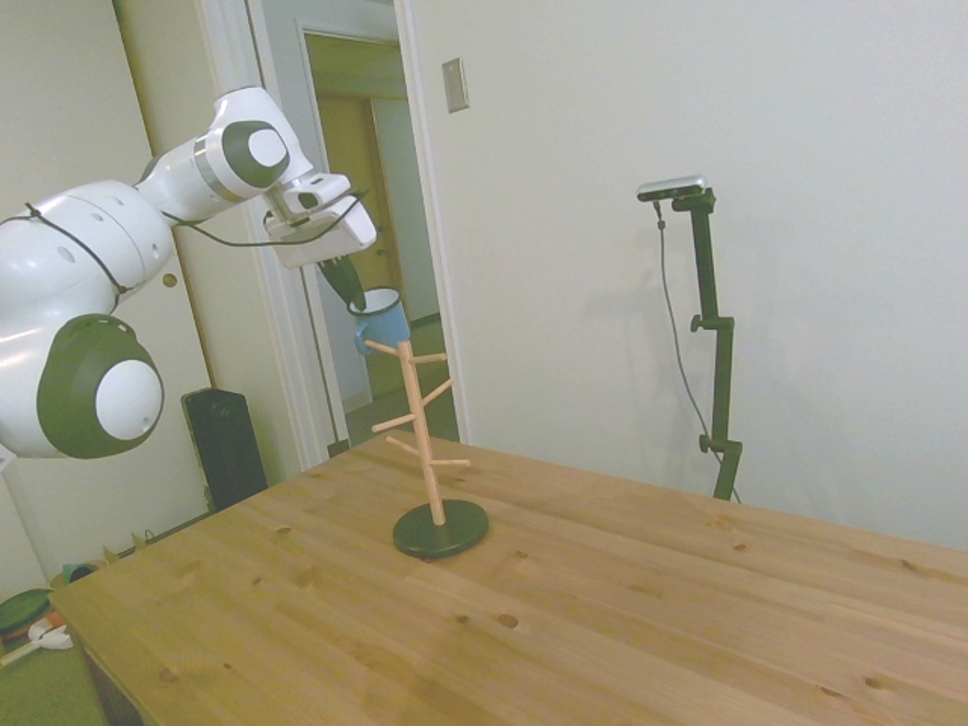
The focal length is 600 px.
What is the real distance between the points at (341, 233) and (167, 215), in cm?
22.3
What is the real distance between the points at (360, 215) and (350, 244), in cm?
4.5
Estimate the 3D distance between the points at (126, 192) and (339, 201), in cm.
30.4
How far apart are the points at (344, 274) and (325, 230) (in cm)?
7.7
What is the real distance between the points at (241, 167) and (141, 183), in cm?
13.1
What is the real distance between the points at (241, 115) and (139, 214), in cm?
26.0
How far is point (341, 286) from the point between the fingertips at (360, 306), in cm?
4.6
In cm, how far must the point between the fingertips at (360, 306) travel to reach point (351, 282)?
4.9
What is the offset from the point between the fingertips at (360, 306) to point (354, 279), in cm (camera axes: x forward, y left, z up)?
-2.8, 0.4, 4.0
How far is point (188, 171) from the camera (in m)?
0.758
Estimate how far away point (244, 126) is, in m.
0.751
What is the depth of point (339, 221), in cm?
85.4
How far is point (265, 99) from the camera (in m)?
0.813
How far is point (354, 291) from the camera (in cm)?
94.9
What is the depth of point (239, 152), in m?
0.739
